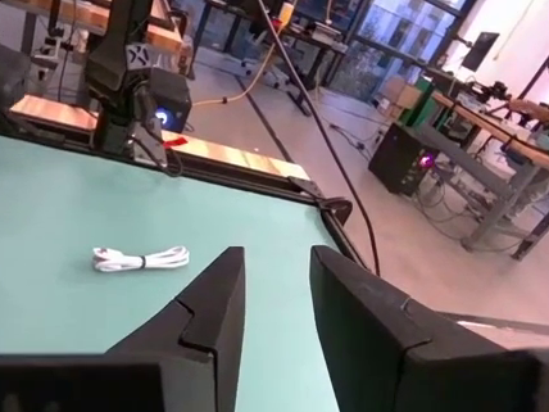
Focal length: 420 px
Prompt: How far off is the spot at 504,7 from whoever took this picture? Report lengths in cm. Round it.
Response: Looks like 453cm.

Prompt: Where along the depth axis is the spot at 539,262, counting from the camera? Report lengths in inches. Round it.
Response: Estimated at 137in.

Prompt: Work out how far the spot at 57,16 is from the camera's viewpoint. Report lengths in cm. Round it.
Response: Roughly 127cm.

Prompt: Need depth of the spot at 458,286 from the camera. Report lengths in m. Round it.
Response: About 2.59m from the camera.

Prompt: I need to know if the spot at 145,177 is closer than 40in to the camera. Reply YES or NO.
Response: YES

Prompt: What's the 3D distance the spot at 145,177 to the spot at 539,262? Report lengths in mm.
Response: Close to 3724mm.

